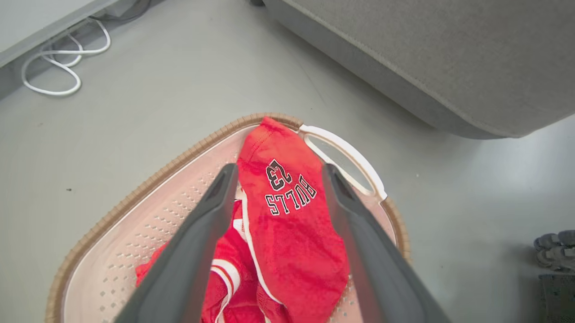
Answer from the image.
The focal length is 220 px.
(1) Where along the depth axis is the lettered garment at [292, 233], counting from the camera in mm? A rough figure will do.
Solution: 233
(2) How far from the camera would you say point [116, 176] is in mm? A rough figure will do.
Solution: 354
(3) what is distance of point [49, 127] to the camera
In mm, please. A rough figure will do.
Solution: 377
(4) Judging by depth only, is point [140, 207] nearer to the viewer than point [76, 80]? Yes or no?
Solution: Yes.
